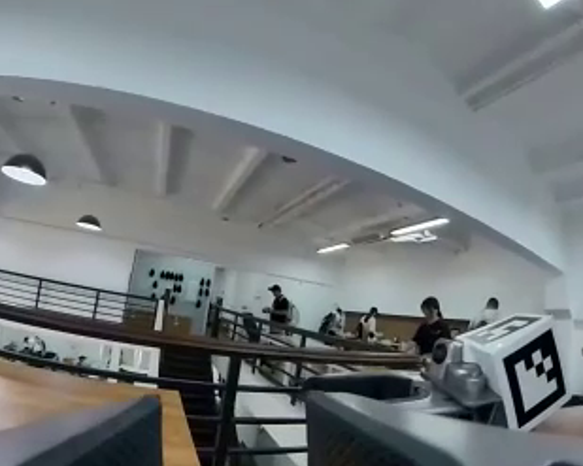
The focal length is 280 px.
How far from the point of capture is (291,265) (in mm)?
6805

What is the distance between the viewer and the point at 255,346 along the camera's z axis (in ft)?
4.549

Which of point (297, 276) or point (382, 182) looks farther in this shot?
point (297, 276)

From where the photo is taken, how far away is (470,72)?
2.455 meters

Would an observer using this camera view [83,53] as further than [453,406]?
Yes

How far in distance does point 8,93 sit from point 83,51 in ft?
1.741

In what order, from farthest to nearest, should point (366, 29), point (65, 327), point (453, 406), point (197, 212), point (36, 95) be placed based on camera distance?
point (197, 212)
point (366, 29)
point (36, 95)
point (65, 327)
point (453, 406)

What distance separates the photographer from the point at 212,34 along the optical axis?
1548mm

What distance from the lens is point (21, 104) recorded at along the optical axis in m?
2.820

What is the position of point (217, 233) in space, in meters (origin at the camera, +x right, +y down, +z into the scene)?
(-1.622, -0.013, 6.164)

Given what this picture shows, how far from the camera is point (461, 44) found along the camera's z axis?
2.200m

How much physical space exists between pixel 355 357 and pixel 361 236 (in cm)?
463.8

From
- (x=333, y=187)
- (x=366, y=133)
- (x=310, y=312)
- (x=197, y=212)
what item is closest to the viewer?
(x=366, y=133)

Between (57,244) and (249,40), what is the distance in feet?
19.706

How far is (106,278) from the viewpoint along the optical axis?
5319mm

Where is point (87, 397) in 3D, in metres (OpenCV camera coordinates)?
(-0.702, 0.581, 0.742)

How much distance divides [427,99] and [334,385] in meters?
2.772

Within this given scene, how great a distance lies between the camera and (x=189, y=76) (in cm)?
142.5

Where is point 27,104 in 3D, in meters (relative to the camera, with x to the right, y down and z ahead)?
(-3.658, -1.982, 2.859)

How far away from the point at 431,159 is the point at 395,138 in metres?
0.400

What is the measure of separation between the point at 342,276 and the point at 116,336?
21.848ft

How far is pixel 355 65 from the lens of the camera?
6.673ft

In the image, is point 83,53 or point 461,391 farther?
point 83,53
